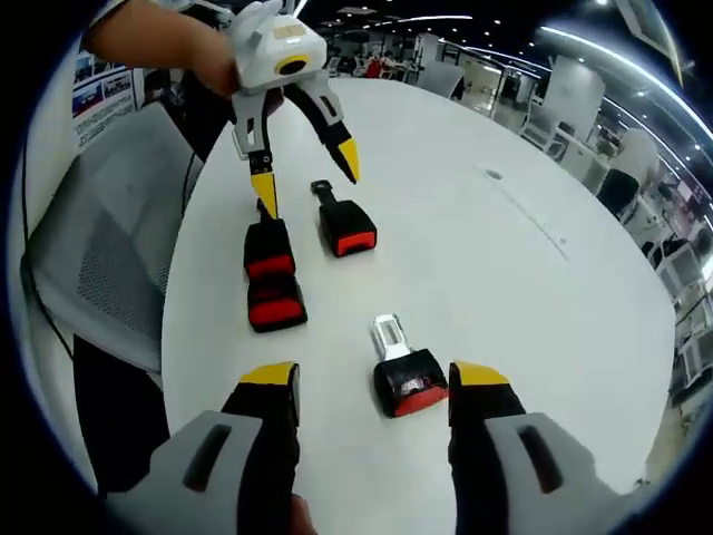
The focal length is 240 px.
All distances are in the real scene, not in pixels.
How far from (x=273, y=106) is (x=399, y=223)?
8.57 inches

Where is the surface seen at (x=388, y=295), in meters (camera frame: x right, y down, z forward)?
(0.026, 0.029, 0.238)

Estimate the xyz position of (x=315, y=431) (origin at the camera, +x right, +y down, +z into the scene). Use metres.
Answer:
(-0.036, 0.127, 0.147)

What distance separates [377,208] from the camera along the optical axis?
0.332m

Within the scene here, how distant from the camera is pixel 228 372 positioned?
0.167 meters

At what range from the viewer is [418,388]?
0.153 meters

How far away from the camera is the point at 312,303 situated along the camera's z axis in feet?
0.733

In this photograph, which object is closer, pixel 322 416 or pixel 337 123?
pixel 322 416

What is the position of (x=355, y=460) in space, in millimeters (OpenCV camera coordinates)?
(-5, 146, 134)

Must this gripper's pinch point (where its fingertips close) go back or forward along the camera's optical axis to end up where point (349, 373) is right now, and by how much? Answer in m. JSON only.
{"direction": "forward", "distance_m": 0.057}

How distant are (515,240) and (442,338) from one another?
237 millimetres

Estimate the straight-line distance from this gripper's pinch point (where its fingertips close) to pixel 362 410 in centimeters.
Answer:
6.4

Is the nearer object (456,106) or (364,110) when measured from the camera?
(364,110)

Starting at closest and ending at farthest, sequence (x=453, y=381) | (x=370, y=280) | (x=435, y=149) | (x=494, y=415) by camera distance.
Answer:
1. (x=494, y=415)
2. (x=453, y=381)
3. (x=370, y=280)
4. (x=435, y=149)

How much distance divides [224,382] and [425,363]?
0.169 metres

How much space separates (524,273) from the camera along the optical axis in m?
0.280

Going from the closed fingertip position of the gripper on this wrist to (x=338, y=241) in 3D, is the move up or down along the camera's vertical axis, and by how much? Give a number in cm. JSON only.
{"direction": "up", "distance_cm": 8.9}

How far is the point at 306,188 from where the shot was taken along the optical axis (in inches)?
13.80

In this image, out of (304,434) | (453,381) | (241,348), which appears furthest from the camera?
(241,348)

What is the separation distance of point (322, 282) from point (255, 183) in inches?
4.81

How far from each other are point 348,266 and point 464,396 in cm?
19.6

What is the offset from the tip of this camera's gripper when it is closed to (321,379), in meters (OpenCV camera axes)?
(-0.038, 0.031, 0.052)

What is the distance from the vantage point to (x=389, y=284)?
24.7 centimetres

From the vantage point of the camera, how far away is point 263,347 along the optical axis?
18.9cm

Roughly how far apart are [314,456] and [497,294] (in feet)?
0.836

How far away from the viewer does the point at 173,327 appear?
7.18 inches

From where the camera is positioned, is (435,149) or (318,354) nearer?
(318,354)
